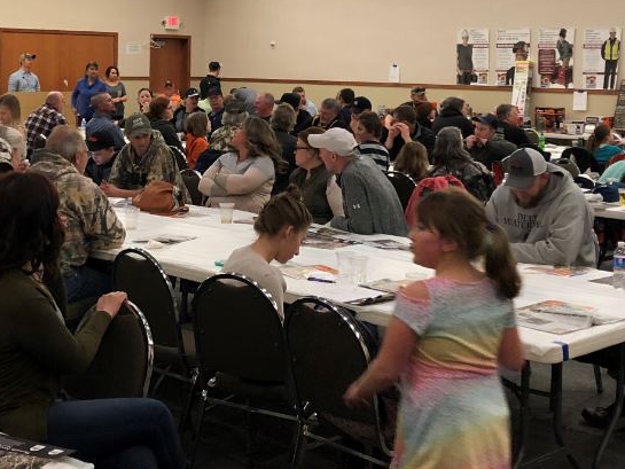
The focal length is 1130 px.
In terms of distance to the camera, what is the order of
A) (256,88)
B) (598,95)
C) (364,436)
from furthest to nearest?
1. (256,88)
2. (598,95)
3. (364,436)

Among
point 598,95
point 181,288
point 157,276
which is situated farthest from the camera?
point 598,95

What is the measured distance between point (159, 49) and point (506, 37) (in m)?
6.47

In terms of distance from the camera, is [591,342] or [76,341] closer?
[76,341]

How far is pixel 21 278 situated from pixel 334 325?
1.09m

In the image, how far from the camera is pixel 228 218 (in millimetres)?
6409

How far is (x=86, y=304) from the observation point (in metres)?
5.24

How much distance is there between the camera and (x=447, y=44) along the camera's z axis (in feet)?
54.1

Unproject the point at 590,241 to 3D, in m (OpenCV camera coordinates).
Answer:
(1.27, 0.03, 5.24)

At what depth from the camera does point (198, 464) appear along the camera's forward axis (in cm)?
466

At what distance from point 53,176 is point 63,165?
0.30 feet

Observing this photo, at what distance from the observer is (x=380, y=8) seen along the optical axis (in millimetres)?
17342

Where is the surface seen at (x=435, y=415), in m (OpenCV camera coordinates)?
(0.29, 0.43, 2.69)

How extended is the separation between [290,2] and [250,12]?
0.97 m

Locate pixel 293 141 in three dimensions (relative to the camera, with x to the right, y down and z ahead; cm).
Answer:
(-16, -76, 924)

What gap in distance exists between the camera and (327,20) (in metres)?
18.1

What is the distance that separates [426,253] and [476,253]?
0.41 feet

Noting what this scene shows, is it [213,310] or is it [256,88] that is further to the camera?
[256,88]

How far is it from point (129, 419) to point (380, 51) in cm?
1476

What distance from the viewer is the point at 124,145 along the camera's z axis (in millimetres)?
8203

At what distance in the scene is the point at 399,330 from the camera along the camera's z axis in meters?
2.71

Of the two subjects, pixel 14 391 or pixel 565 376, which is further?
pixel 565 376

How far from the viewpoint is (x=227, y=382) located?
4310 millimetres
